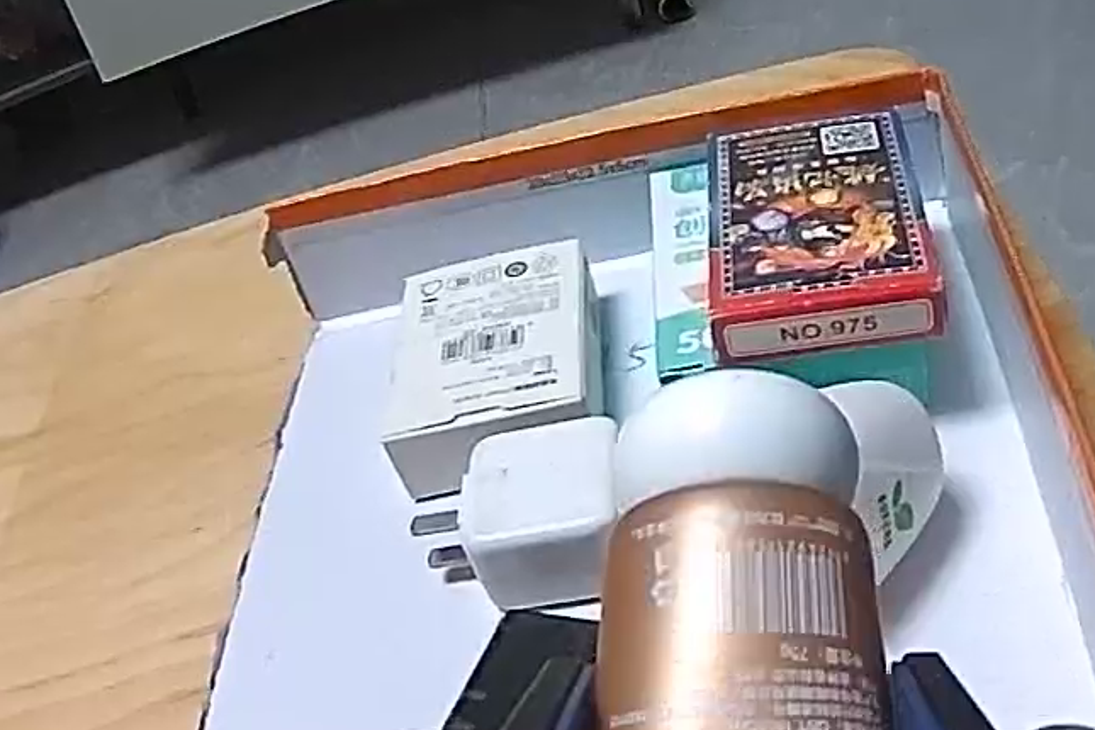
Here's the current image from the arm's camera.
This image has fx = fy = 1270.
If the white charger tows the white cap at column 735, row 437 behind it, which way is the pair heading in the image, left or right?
Left
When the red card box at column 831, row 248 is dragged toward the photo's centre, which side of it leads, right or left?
Left
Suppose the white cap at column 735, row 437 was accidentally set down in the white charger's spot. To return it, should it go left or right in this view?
Right
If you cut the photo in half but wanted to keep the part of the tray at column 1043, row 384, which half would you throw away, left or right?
Left
